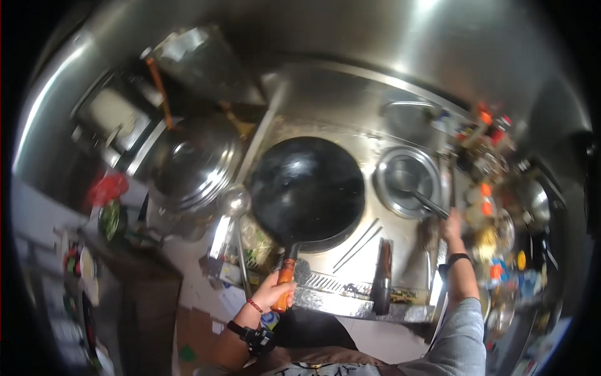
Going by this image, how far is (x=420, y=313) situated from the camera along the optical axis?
0.51 m

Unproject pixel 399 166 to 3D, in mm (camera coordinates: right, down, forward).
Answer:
(401, -104, 752)

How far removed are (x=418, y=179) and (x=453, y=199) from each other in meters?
0.18

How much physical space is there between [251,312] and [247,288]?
0.19 m

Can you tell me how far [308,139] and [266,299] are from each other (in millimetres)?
523

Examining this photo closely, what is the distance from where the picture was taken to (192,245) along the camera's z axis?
51.20 inches

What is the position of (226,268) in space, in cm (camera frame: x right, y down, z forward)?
(-26.8, 26.7, 58.7)

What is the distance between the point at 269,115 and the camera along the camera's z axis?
0.82 m

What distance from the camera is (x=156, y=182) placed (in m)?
0.79

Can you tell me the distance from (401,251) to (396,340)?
23.97 inches

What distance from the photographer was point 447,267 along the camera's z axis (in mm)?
382

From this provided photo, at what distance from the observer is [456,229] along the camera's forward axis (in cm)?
42.5

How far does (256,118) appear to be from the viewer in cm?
105.2

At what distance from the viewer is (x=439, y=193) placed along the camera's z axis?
0.68 meters

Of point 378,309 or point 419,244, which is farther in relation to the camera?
point 419,244

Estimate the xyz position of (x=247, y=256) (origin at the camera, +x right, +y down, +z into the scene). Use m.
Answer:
(-0.207, 0.237, 0.644)

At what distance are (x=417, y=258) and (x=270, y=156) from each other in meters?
0.67

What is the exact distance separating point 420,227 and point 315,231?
1.402ft

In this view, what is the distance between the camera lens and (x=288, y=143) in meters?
0.66
